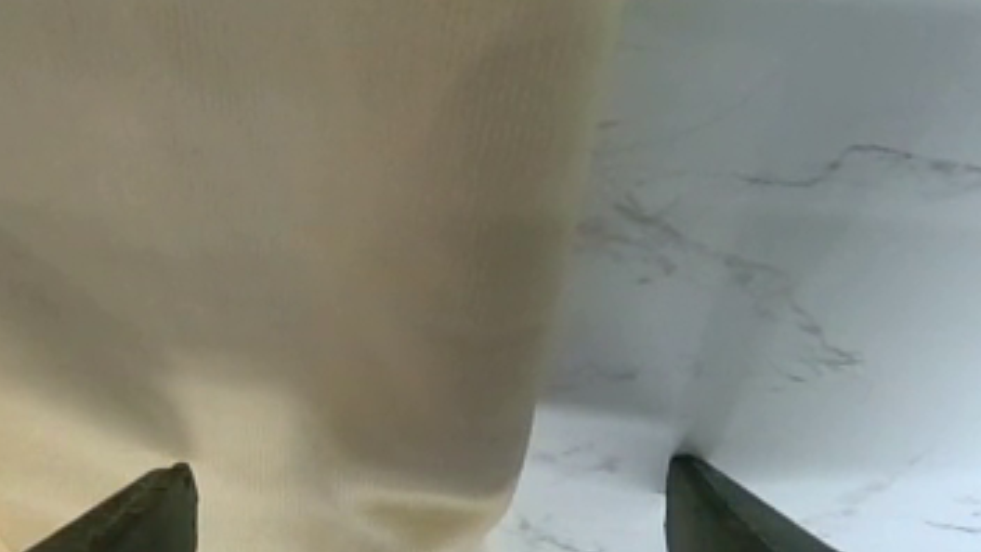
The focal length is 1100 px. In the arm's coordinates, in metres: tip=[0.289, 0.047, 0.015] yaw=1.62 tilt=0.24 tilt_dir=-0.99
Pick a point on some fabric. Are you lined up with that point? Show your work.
Fabric: at (68, 71)
Where the gripper would land: (427, 478)
Error right in the image ≈ -0.035 m
Error up in the image ≈ 0.063 m
Image right, in the arm's axes = (cos(yaw), sin(yaw)) = (cos(1.62), sin(1.62)) = (-0.049, 0.999)
Image up, in the arm's axes = (-sin(yaw), cos(yaw)) = (-0.999, -0.049)
Move = error right × image right + error up × image up = -0.035 × (-0.049, 0.999) + 0.063 × (-0.999, -0.049) = (-0.061, -0.038) m
Goal = tip + move = (0.289, 0.047) + (-0.061, -0.038) = (0.228, 0.009) m
Distance to move = √((-0.061)² + (-0.038)²) = 0.072 m
Lined up (within 0.02 m)? 0.072 ≥ 0.02, so no
